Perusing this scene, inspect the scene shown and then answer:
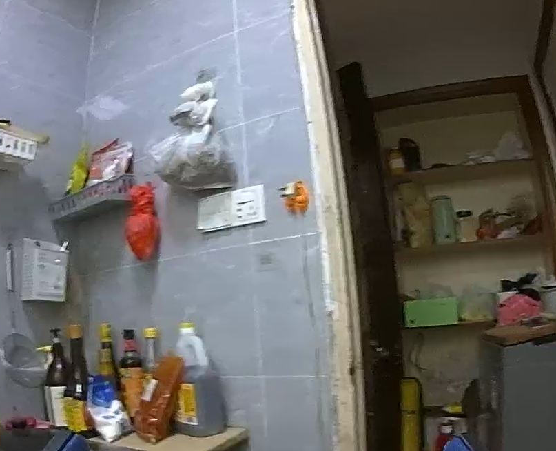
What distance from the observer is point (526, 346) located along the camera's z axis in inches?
37.97

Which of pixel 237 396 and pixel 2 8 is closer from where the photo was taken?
pixel 237 396

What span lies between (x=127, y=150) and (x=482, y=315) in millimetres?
1659

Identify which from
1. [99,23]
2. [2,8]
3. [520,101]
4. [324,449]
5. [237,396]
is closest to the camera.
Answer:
[324,449]

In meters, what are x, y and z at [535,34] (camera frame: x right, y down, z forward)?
(1.172, -0.953, 1.558)

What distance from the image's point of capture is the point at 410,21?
1.736 metres

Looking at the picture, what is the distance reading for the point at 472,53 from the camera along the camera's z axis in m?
1.895

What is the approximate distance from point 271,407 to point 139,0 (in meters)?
1.359

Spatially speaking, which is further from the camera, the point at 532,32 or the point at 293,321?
the point at 532,32

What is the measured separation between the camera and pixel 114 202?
105.9 centimetres

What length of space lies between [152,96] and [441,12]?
129.9 cm

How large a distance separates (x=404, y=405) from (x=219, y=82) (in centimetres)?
144.6

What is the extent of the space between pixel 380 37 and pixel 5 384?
81.45 inches

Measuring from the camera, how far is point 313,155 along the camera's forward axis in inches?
36.49

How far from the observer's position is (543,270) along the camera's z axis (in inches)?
70.56

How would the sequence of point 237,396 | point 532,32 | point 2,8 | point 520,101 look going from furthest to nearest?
point 520,101 → point 532,32 → point 2,8 → point 237,396

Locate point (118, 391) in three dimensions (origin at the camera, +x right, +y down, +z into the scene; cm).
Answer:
(-39.5, 39.6, 92.8)

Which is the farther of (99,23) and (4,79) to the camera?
(99,23)

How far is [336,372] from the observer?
0.828 meters

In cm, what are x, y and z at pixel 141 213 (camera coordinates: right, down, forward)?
(-33.7, -3.9, 102.3)

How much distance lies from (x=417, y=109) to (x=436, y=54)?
13.00 inches

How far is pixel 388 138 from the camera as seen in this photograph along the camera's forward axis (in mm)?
2230

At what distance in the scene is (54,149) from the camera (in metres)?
1.156
